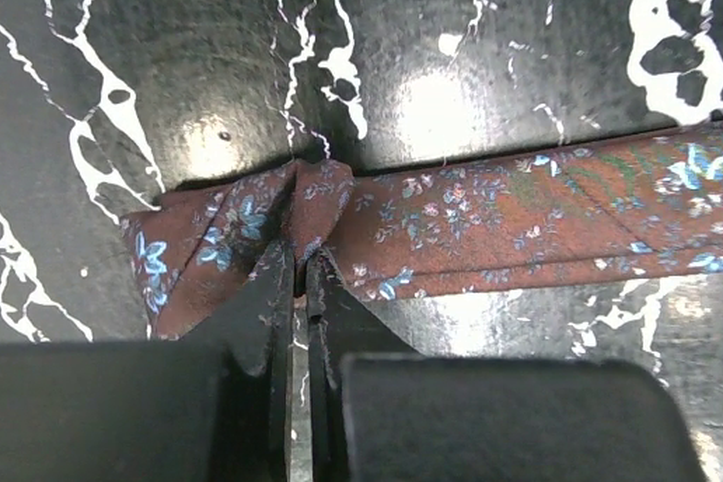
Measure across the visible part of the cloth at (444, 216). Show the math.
Physical span ≈ 3.7 cm
Endpoints: (439, 168), (453, 293)
Apparent span = √((453 - 439)² + (293 - 168)²) = 126 px
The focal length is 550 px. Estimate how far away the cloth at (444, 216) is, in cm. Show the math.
Distance = focal length × physical span / apparent span = 550 × 3.7 / 126 = 16.2 cm
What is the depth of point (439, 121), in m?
0.158
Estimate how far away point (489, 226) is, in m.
0.155
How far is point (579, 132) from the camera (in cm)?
15.7
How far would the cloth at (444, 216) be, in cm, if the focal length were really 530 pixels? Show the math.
Distance = focal length × physical span / apparent span = 530 × 3.7 / 126 = 15.6 cm
